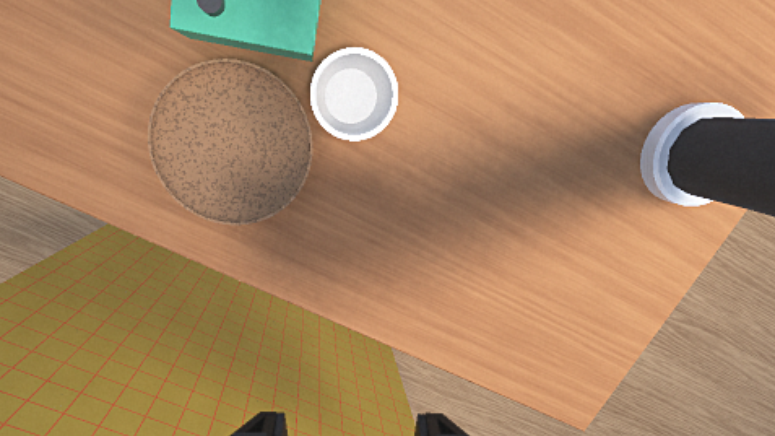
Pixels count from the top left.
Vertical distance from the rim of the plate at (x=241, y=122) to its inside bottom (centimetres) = 1.3
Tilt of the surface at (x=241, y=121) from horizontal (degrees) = 0
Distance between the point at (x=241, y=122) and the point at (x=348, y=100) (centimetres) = 9.2
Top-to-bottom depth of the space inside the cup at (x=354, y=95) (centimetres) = 3.9
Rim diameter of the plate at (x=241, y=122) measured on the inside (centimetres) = 12.9
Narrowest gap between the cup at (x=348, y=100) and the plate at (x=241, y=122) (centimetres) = 1.1
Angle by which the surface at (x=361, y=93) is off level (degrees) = 0
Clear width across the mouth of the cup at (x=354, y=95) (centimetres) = 5.8
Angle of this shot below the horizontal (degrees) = 75
